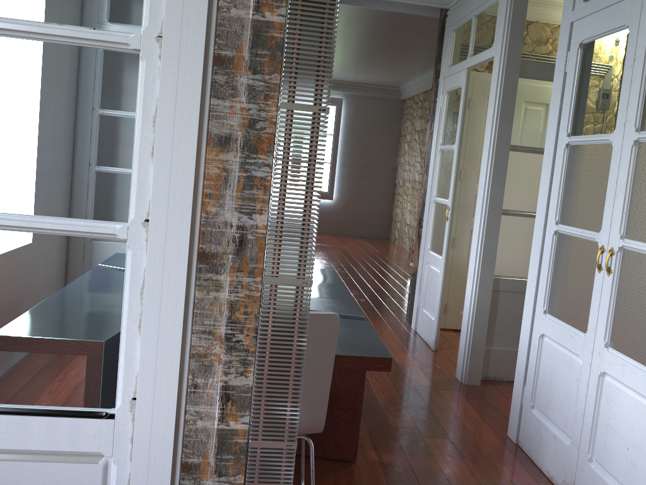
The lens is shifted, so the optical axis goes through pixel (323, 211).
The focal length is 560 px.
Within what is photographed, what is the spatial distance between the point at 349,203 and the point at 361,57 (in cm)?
356

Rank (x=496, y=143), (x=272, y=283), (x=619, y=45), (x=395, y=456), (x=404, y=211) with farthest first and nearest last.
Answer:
(x=404, y=211), (x=496, y=143), (x=395, y=456), (x=619, y=45), (x=272, y=283)

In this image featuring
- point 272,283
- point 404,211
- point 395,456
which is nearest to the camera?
point 272,283

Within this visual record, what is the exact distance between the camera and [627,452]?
213cm

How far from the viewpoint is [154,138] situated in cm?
127

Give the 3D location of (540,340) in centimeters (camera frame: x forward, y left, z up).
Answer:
(282, -110, -65)

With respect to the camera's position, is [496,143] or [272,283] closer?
[272,283]

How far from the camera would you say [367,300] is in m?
5.85

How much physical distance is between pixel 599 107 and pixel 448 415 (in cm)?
186

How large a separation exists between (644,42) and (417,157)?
24.7ft

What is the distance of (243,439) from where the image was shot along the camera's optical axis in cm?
134

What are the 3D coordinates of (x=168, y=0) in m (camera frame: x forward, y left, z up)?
(1.24, 0.34, 0.47)

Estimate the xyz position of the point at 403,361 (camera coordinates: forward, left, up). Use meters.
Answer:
(4.07, -0.59, -1.09)

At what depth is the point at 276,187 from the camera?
1268 millimetres

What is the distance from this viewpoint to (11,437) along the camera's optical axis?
1.30m

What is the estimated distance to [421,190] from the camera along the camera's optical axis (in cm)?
512

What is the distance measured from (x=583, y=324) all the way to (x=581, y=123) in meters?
0.93

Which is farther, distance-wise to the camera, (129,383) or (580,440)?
(580,440)

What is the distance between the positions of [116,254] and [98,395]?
342 millimetres

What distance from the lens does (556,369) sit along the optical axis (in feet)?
8.73

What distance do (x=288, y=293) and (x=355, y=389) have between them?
1.45 meters

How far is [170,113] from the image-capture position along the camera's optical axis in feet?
4.14

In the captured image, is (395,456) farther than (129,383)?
Yes
